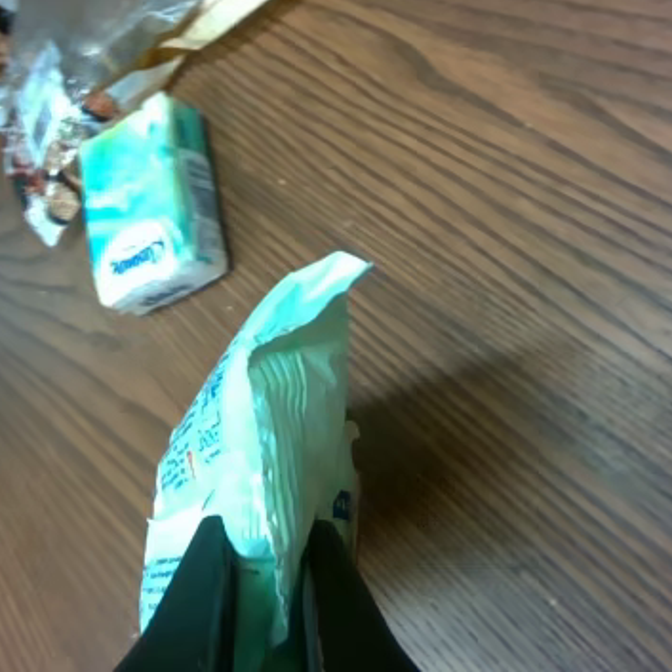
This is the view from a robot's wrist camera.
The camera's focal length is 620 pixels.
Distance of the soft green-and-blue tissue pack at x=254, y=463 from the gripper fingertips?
about 0.7 in
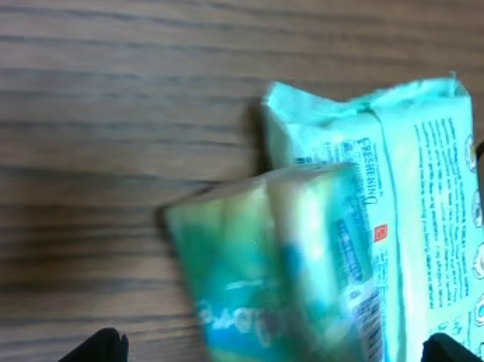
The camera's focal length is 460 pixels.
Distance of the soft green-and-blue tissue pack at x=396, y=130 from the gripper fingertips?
about 2.9 in
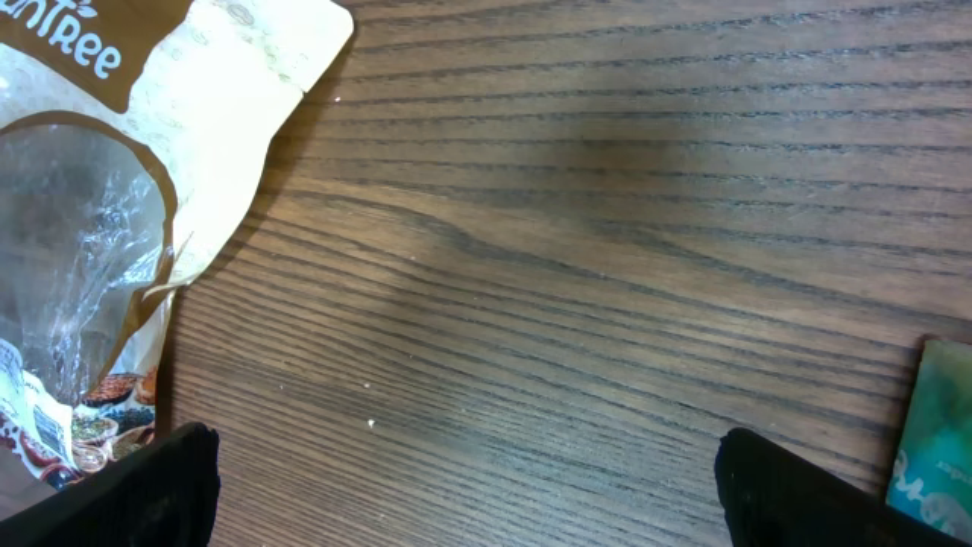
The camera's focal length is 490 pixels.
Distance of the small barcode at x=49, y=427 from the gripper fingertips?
about 7.2 in
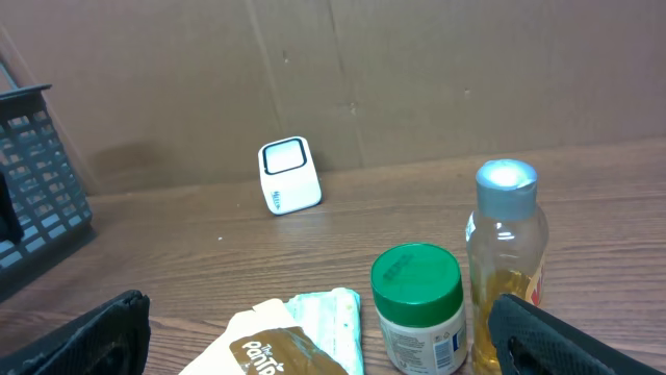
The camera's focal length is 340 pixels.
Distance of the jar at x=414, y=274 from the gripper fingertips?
about 6.4 in
